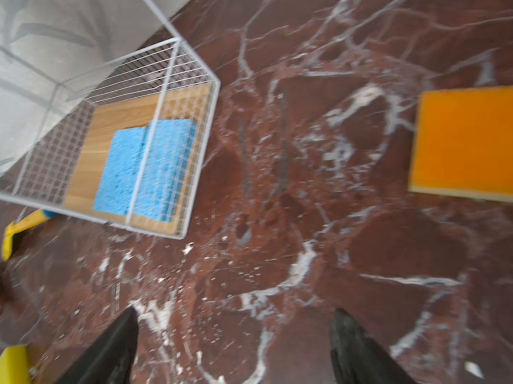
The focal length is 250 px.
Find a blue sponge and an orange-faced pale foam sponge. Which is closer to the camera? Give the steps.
Blue sponge: pixel (157, 198), depth ≈ 29.6 cm
Orange-faced pale foam sponge: pixel (503, 144), depth ≈ 15.6 cm
Depths: 15.6 < 29.6
Answer: orange-faced pale foam sponge
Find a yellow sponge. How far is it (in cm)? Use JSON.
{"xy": [8, 381], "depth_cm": 36.6}
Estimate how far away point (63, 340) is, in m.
0.364
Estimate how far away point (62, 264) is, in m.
0.421
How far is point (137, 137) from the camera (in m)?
0.357
